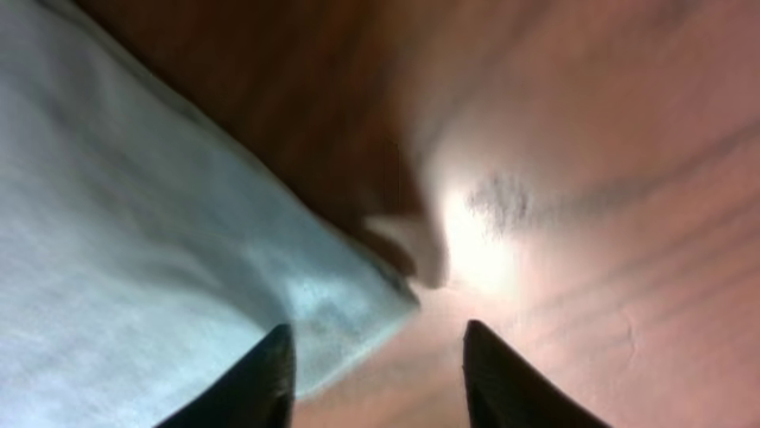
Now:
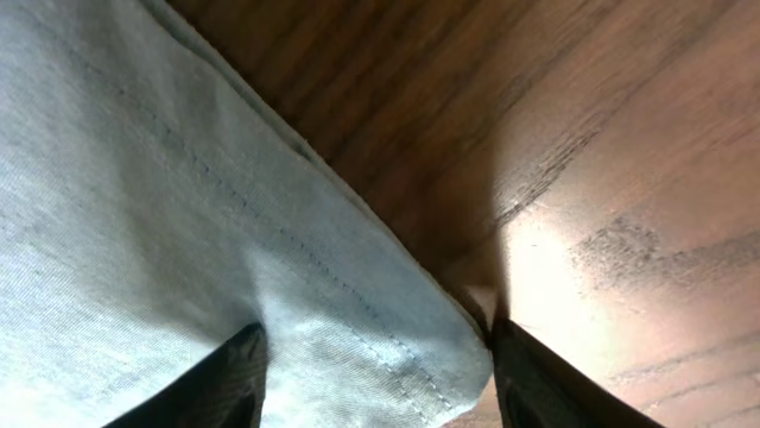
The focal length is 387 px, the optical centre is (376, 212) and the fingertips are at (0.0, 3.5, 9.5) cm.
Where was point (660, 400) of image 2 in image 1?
[551, 339]
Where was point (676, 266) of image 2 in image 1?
[547, 220]
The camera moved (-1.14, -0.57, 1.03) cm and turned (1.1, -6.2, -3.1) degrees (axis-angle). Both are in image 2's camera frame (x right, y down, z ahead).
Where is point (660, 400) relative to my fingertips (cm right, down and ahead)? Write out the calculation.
Match in image 1: (551, 339)
Lens distortion: small
Without the rotation = (551, 339) rotated by (-1.1, 6.2, 3.1) degrees = (598, 366)
Shift in x = 598 - 660 = -62 px
Pixels from centre = 598 - 376 = 222 px
Depth = (focal length · move right - pixels from centre · move ahead) / shift = (387 · (-1.14) - 222 · 1.03) / (-62) = (-441.18 - 228.66) / (-62) = -669.84 / (-62) = 10.8 cm
Right of the camera = (x - centre x) · depth / focal length = (660 - 376) · 10.8 / 387 = 7.9 cm
Down from the camera = (y - centre y) · depth / focal length = (400 - 212) · 10.8 / 387 = 5.2 cm
From the fingertips = (right, down, depth) - fingertips = (7.9, 5.2, 10.8) - (0.0, 3.5, 9.5) = (7.9, 1.7, 1.3) cm
Between the fingers? no
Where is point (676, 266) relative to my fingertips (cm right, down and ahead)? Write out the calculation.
Match in image 1: (547, 220)
Lens distortion: small
Without the rotation = (547, 220) rotated by (-1.1, 6.2, 3.1) degrees = (599, 239)
Shift in x = 599 - 676 = -77 px
Pixels from centre = 599 - 376 = 223 px
Depth = (focal length · move right - pixels from centre · move ahead) / shift = (387 · (-1.14) - 223 · 1.03) / (-77) = (-441.18 - 229.69) / (-77) = -670.87 / (-77) = 8.7 cm
Right of the camera = (x - centre x) · depth / focal length = (676 - 376) · 8.7 / 387 = 6.7 cm
Down from the camera = (y - centre y) · depth / focal length = (266 - 212) · 8.7 / 387 = 1.2 cm
From the fingertips = (right, down, depth) - fingertips = (6.7, 1.2, 8.7) - (0.0, 3.5, 9.5) = (6.7, -2.3, -0.8) cm
Between the fingers? no
